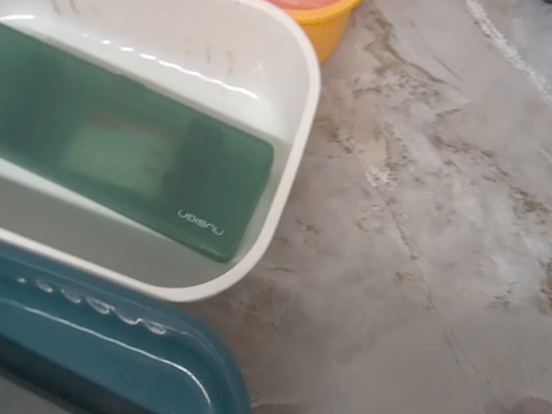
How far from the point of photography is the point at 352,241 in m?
0.297

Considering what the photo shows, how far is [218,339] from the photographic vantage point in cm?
20.0

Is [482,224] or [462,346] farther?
[482,224]

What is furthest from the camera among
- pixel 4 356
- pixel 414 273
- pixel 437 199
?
pixel 437 199

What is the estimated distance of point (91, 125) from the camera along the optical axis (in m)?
0.278

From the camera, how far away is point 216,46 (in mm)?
300

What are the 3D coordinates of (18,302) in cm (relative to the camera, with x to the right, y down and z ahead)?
(-14.5, 5.1, 25.5)

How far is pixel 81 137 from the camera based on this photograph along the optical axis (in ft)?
0.906

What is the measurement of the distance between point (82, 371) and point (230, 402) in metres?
0.095

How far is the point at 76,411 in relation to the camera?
22.1 centimetres

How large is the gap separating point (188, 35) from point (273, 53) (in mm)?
57

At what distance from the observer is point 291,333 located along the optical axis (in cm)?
27.2

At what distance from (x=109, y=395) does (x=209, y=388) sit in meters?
0.054

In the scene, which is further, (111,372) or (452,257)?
(452,257)

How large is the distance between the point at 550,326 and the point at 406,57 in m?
0.191

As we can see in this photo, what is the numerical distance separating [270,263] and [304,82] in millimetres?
98

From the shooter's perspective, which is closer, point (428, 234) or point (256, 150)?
point (256, 150)

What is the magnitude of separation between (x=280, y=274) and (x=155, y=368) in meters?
0.088

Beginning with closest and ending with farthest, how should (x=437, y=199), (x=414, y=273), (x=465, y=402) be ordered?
1. (x=465, y=402)
2. (x=414, y=273)
3. (x=437, y=199)

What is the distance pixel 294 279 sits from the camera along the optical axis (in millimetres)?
284

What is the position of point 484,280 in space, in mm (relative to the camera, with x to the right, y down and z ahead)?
(126, 43, 297)

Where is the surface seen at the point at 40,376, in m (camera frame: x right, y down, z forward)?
(-0.127, 0.086, 0.244)

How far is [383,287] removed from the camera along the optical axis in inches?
11.34
